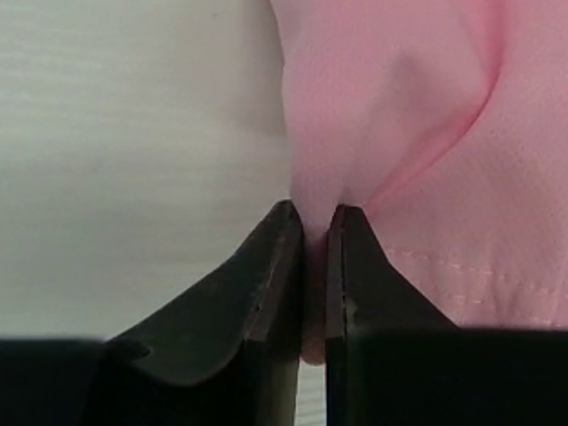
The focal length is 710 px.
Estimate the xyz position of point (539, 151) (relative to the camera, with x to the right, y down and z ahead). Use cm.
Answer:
(5.6, -1.3, 15.0)

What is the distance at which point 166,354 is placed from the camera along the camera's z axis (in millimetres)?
75

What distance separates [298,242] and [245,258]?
23 millimetres

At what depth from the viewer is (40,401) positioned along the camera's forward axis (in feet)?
0.131

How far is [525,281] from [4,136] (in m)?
0.126

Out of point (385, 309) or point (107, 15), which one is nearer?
point (385, 309)

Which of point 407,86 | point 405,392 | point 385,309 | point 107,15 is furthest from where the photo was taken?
point 107,15

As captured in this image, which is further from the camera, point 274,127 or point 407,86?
point 274,127

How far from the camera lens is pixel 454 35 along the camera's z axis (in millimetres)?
155

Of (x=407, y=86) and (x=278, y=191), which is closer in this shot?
(x=407, y=86)

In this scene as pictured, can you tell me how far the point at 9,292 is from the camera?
187 mm

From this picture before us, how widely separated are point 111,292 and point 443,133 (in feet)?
0.324

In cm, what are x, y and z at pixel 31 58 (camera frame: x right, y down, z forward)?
(-6.0, -3.7, 17.1)

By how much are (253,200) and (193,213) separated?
1.7 centimetres

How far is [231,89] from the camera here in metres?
0.190

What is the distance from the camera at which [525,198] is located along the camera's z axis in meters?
0.151

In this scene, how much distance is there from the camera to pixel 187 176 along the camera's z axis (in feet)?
0.636

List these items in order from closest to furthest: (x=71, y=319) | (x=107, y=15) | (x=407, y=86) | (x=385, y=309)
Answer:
(x=385, y=309) → (x=407, y=86) → (x=107, y=15) → (x=71, y=319)

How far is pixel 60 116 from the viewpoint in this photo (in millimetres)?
178

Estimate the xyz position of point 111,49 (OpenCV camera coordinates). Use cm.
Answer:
(-4.3, -4.1, 17.7)

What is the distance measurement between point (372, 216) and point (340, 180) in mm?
12

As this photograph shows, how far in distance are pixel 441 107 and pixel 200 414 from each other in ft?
0.353

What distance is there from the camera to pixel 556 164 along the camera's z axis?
150 mm
